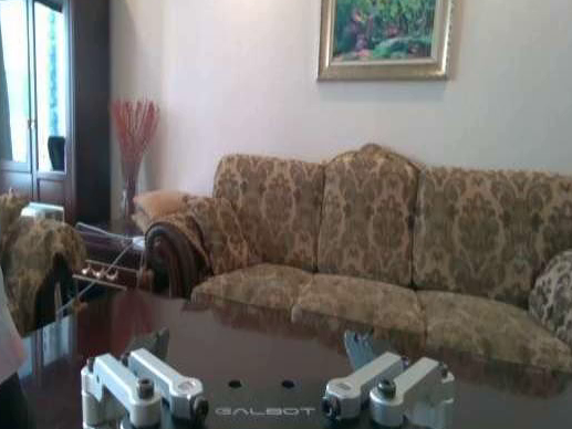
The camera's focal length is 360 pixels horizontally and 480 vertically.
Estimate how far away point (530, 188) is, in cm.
185.1
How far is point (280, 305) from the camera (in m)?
1.720
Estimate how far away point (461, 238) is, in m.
1.936
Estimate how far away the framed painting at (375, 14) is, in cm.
218.0
